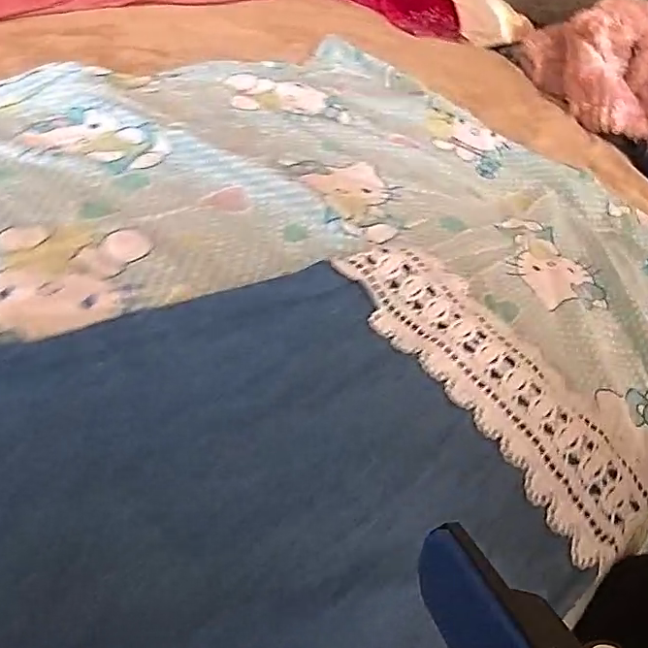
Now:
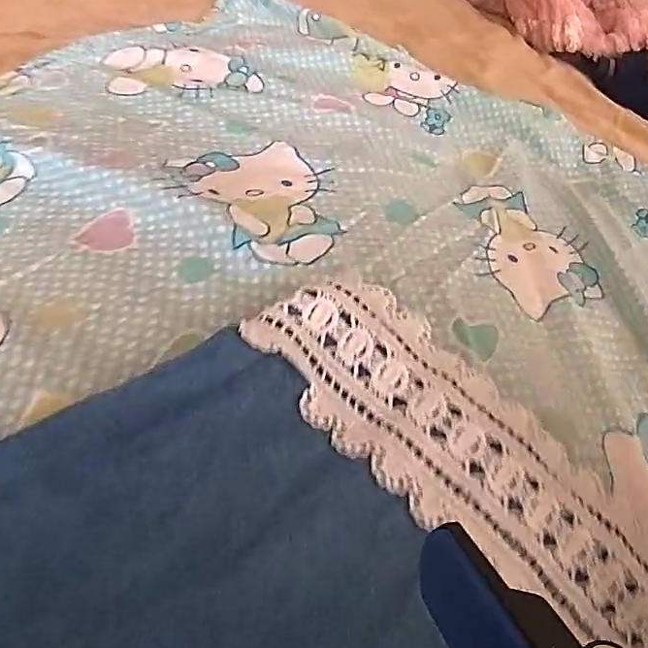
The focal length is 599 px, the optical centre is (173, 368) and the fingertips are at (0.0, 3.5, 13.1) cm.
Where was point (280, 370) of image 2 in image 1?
[358, 294]
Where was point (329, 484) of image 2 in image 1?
[389, 367]
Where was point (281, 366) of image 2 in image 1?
[359, 291]
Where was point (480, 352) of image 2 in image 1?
[503, 317]
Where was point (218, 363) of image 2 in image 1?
[313, 284]
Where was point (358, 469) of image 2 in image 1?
[409, 360]
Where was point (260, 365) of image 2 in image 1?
[344, 289]
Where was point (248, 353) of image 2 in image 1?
[336, 279]
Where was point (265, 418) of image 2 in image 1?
[345, 322]
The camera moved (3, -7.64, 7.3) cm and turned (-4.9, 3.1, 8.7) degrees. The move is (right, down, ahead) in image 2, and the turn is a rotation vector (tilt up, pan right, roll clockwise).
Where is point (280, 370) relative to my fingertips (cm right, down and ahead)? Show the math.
Same point in image 1: (358, 294)
Lens distortion: small
Without the rotation = (358, 294) rotated by (4.9, -3.1, -8.7) degrees = (309, 218)
Parallax in y = 218 - 370 = -152 px
Pixels from centre = 218 - 368 = -150 px
Depth = (focal length * move down - pixels from centre * move ahead) / parallax = (599 * (-7.64) - (-150) * 7.3) / (-152) = (-4576.36 - (-1095)) / (-152) = -3481.36 / (-152) = 22.9 cm
Right of the camera = (x - centre x) * depth / focal length = (280 - 173) * 22.9 / 599 = 4.1 cm
Down from the camera = (y - centre y) * depth / focal length = (370 - 368) * 22.9 / 599 = 0.1 cm
From the fingertips = (right, down, depth) - fingertips = (4.1, 0.1, 22.9) - (0.0, 3.5, 13.1) = (4.1, -3.4, 9.8) cm
Would closing now pinch that exact spot? no
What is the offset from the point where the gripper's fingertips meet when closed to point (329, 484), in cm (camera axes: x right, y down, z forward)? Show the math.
Same point in image 1: (389, 367)
Lens distortion: small
Without the rotation = (389, 367) rotated by (4.9, -3.1, -8.7) degrees = (348, 286)
Parallax in y = 286 - 484 = -198 px
Pixels from centre = 286 - 368 = -82 px
Depth = (focal length * move down - pixels from centre * move ahead) / parallax = (599 * (-7.64) - (-82) * 7.3) / (-198) = (-4576.36 - (-598.6)) / (-198) = -3977.76 / (-198) = 20.1 cm
Right of the camera ~ 5.4 cm
Down from the camera ~ 4.0 cm
From the fingertips = (right, down, depth) - fingertips = (5.4, 4.0, 20.1) - (0.0, 3.5, 13.1) = (5.4, 0.5, 7.0) cm
Would closing now pinch that exact spot? no
